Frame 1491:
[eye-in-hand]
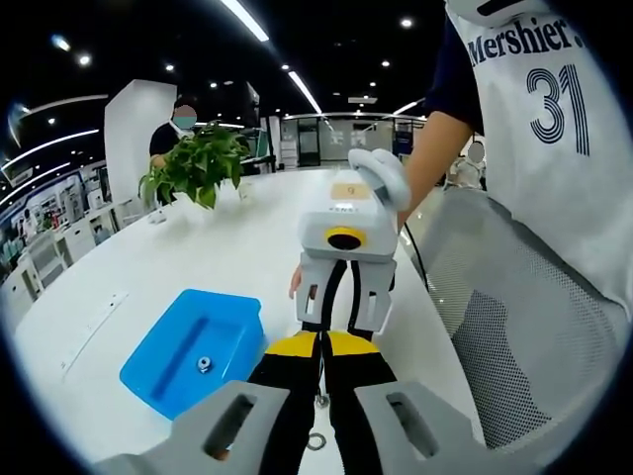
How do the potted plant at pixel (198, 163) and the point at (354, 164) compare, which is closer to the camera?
the point at (354, 164)
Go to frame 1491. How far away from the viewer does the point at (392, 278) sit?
about 17.1 centimeters
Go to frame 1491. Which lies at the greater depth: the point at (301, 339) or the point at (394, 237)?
the point at (394, 237)
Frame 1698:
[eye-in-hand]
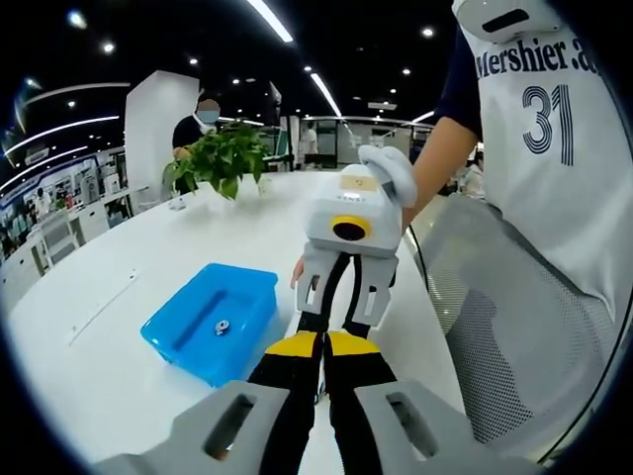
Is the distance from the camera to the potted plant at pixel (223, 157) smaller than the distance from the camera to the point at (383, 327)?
no
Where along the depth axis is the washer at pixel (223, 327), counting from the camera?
about 23.1 centimeters
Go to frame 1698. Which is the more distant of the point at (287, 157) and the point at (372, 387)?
the point at (287, 157)
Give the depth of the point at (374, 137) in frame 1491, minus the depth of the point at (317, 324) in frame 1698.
477.9 centimeters
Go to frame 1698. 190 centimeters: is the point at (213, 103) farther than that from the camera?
no
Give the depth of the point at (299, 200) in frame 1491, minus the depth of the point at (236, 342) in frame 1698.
64.5 centimeters
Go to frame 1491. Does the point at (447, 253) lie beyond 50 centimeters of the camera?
no
